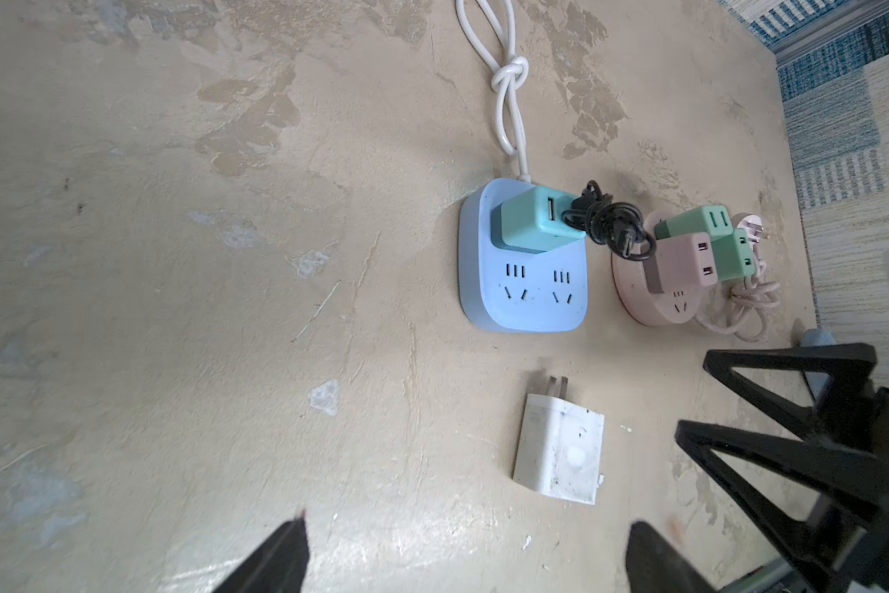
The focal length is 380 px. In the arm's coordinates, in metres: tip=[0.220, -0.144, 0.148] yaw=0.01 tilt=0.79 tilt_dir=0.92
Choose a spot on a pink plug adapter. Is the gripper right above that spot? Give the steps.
Pink plug adapter: at (662, 286)
Where the gripper would land: (339, 401)
Error right in the image ≈ 0.282 m
Error up in the image ≈ 0.071 m
Image right, in the arm's axes = (cos(yaw), sin(yaw)) = (cos(0.01), sin(0.01)) = (1.000, 0.010)
Image up, in the arm's axes = (-sin(yaw), cos(yaw)) = (-0.010, 1.000)
Move = error right × image right + error up × image up = 0.282 × (1.000, 0.010) + 0.071 × (-0.010, 1.000) = (0.281, 0.074) m
New position = tip + move = (0.220, -0.144) + (0.281, 0.074) = (0.501, -0.070) m
Distance to move = √(0.281² + 0.074²) = 0.291 m
Lined up (within 0.02 m)? 0.291 ≥ 0.02, so no
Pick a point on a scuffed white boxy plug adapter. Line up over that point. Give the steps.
Scuffed white boxy plug adapter: at (560, 446)
Where the gripper would land: (339, 401)
Error right in the image ≈ 0.133 m
Error up in the image ≈ -0.034 m
Image right, in the arm's axes = (cos(yaw), sin(yaw)) = (cos(0.01), sin(0.01)) = (1.000, 0.010)
Image up, in the arm's axes = (-sin(yaw), cos(yaw)) = (-0.010, 1.000)
Move = error right × image right + error up × image up = 0.133 × (1.000, 0.010) + (-0.034) × (-0.010, 1.000) = (0.133, -0.033) m
New position = tip + move = (0.220, -0.144) + (0.133, -0.033) = (0.353, -0.177) m
Distance to move = √(0.133² + (-0.033)²) = 0.137 m
Lined up to begin with (within 0.02 m)? 0.137 ≥ 0.02, so no
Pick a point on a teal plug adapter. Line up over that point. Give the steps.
Teal plug adapter: at (708, 220)
Where the gripper would land: (339, 401)
Error right in the image ≈ 0.292 m
Error up in the image ≈ 0.122 m
Image right, in the arm's axes = (cos(yaw), sin(yaw)) = (cos(0.01), sin(0.01)) = (1.000, 0.010)
Image up, in the arm's axes = (-sin(yaw), cos(yaw)) = (-0.010, 1.000)
Move = error right × image right + error up × image up = 0.292 × (1.000, 0.010) + 0.122 × (-0.010, 1.000) = (0.291, 0.125) m
New position = tip + move = (0.220, -0.144) + (0.291, 0.125) = (0.511, -0.019) m
Distance to move = √(0.291² + 0.125²) = 0.317 m
Lined up to begin with (within 0.02 m)? 0.317 ≥ 0.02, so no
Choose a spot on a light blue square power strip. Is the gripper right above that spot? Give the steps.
Light blue square power strip: at (522, 291)
Where the gripper would land: (339, 401)
Error right in the image ≈ 0.111 m
Error up in the image ≈ 0.060 m
Image right, in the arm's axes = (cos(yaw), sin(yaw)) = (cos(0.01), sin(0.01)) = (1.000, 0.010)
Image up, in the arm's axes = (-sin(yaw), cos(yaw)) = (-0.010, 1.000)
Move = error right × image right + error up × image up = 0.111 × (1.000, 0.010) + 0.060 × (-0.010, 1.000) = (0.110, 0.061) m
New position = tip + move = (0.220, -0.144) + (0.110, 0.061) = (0.330, -0.083) m
Distance to move = √(0.110² + 0.061²) = 0.126 m
Lined up (within 0.02 m)? 0.126 ≥ 0.02, so no
